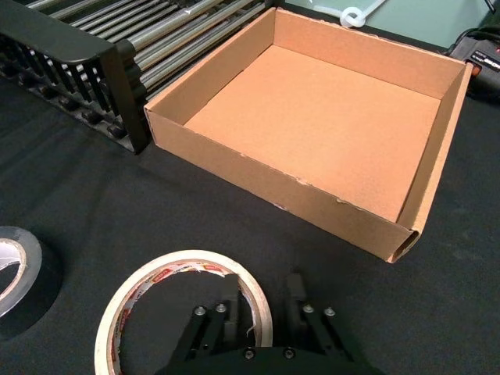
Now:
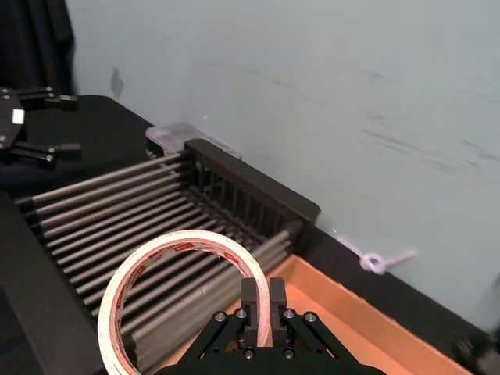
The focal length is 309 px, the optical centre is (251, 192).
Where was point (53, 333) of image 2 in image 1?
[50, 37]
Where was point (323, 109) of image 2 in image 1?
out of view
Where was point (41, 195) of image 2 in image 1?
out of view
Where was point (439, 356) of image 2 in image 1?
[417, 51]
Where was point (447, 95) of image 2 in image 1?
out of view
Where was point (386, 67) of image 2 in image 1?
out of view
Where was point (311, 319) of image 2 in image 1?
on the gripper
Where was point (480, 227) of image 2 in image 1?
out of view
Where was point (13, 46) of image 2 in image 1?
out of view
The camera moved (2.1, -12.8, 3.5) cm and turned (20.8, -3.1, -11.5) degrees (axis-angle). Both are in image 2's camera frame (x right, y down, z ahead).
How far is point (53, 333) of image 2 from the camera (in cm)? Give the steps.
Match in image 1: (50, 37)
Lens distortion: small
With the camera's turn undone = (50, 37) rotated by (-20.8, 3.1, 11.5) degrees = (114, 133)
Parallax in y = 133 - 333 = -200 px
Pixels from centre = 133 - 192 = -59 px
Depth = (focal length * move down - pixels from centre * move ahead) / parallax = (309 * (-12.8) - (-59) * 3.5) / (-200) = (-3955.2 - (-206.5)) / (-200) = -3748.7 / (-200) = 18.7 cm
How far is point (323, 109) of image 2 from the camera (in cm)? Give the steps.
Match in image 1: out of view, so can't triangulate
Depth by eye: about 37.5 cm
